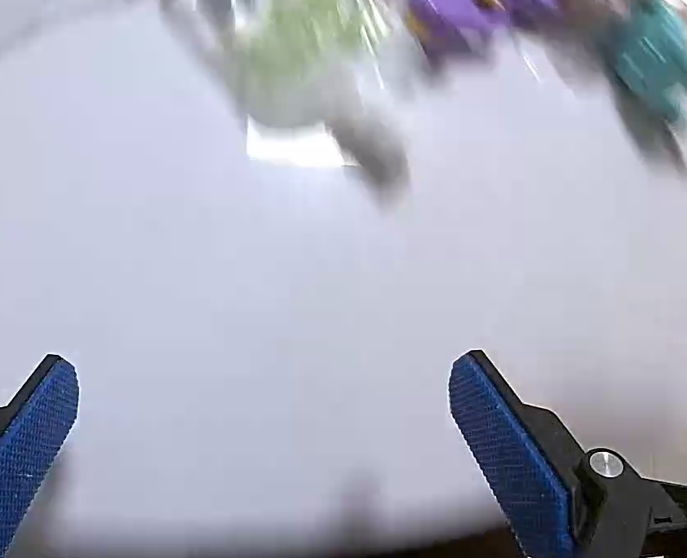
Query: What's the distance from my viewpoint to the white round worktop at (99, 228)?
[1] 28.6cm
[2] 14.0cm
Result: 2
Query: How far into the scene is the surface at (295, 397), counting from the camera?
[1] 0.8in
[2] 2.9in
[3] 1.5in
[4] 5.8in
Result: 4
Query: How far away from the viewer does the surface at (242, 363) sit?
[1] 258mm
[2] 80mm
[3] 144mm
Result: 3
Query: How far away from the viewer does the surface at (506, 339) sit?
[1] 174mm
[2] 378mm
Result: 1
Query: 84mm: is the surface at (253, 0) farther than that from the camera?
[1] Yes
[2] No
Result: 1
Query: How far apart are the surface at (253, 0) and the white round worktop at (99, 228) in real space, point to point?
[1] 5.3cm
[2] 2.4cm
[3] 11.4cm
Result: 3
